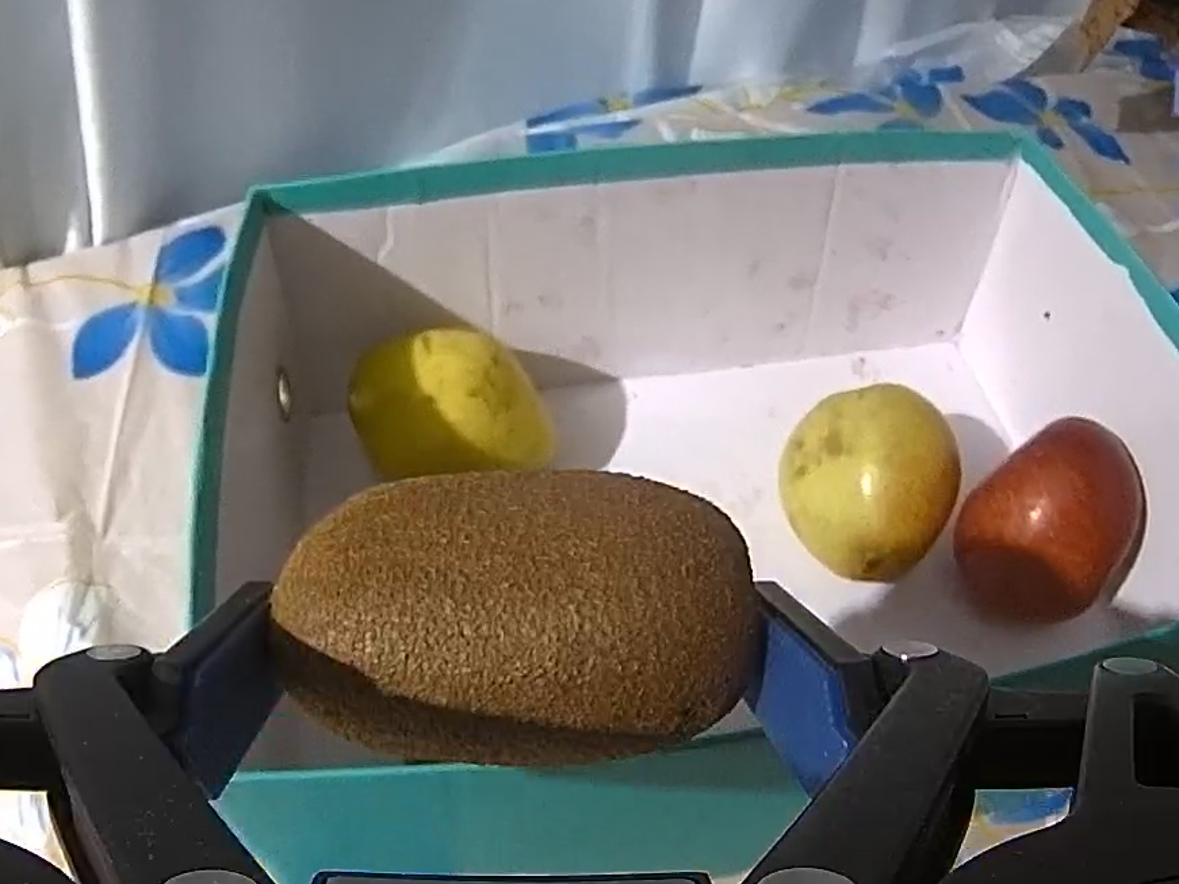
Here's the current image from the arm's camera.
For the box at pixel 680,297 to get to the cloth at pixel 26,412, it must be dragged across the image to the left.
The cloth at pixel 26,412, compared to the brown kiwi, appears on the left side in the image.
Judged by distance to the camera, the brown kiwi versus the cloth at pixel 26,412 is closer.
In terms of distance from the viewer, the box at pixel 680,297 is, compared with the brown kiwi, farther.
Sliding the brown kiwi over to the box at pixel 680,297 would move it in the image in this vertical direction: up.
